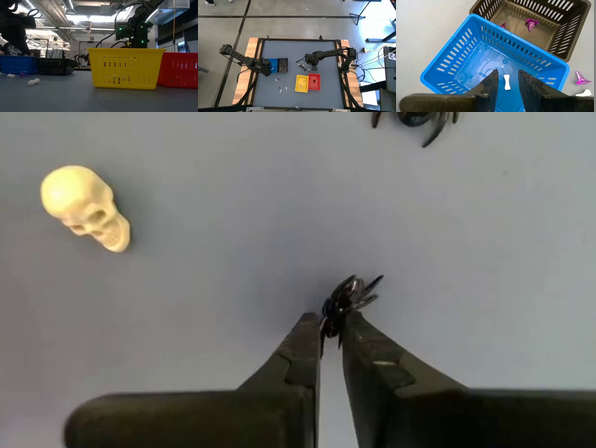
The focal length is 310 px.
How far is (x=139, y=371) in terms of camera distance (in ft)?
0.368

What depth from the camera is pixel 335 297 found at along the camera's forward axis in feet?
0.343

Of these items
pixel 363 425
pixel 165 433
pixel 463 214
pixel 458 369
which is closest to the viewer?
pixel 165 433

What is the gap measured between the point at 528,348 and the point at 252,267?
0.113 meters

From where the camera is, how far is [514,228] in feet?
0.344

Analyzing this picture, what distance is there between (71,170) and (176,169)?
0.086ft

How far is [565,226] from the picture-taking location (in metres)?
0.106

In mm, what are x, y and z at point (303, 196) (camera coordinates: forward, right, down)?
(96, 2, -26)

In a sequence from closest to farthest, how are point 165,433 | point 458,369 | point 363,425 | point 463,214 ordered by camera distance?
point 165,433, point 363,425, point 463,214, point 458,369

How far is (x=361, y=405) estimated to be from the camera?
0.079m

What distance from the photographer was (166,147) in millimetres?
88

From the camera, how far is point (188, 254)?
99 mm

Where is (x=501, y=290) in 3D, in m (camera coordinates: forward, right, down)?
(0.112, 0.075, 0.004)

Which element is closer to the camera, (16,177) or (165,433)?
(165,433)

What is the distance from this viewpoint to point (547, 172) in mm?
99

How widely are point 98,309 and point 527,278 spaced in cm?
15.0

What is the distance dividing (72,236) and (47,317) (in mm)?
30

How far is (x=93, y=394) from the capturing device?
114mm

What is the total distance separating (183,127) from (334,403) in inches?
4.31

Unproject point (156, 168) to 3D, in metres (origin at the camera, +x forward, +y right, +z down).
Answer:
(0.090, -0.041, -0.032)

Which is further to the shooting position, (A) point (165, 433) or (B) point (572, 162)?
(B) point (572, 162)

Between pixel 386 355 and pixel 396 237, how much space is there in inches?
1.80

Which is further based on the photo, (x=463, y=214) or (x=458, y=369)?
(x=458, y=369)
